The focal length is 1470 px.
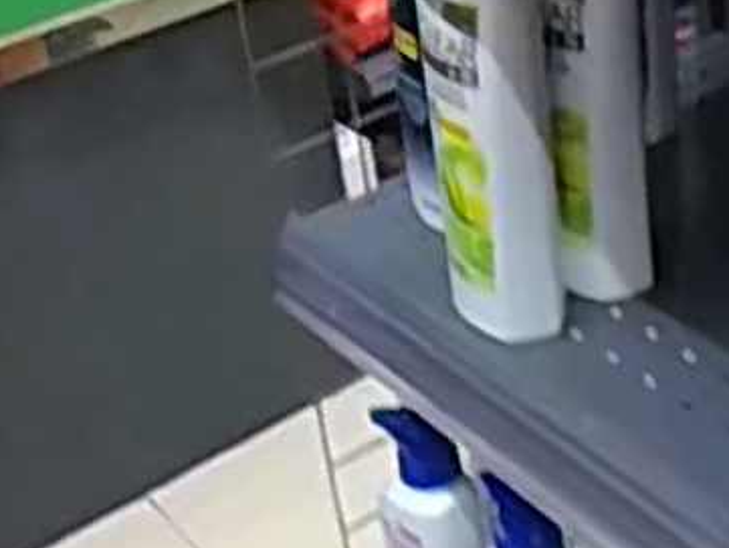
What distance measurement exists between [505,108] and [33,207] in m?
1.568

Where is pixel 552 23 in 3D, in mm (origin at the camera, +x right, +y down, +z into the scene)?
(81, -109, 633)

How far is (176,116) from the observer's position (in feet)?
7.102

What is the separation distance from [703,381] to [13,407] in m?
1.673

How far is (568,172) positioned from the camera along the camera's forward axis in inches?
26.62

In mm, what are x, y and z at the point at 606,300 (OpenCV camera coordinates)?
(117, 13, 705)

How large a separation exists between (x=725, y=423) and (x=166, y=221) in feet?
5.371

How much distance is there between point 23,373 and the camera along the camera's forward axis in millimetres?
2178

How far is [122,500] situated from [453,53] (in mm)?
1736

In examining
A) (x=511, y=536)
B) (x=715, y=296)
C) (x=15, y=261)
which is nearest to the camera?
(x=511, y=536)

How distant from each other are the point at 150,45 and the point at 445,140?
152.2cm

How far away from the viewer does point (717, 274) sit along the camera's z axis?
0.902 meters

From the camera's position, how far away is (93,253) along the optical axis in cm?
217.9

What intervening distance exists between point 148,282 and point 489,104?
1.630 meters

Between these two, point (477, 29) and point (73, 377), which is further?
point (73, 377)

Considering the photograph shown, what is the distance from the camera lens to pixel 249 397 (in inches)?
90.14

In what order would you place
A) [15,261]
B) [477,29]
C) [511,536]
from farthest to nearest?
[15,261]
[511,536]
[477,29]

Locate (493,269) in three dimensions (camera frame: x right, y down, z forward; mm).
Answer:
(59, -2, 676)

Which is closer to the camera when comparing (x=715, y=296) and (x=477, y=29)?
(x=477, y=29)

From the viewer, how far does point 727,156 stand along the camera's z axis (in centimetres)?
93.7

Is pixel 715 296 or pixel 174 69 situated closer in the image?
pixel 715 296

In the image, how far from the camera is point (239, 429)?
2296mm

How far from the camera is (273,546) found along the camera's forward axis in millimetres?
2241
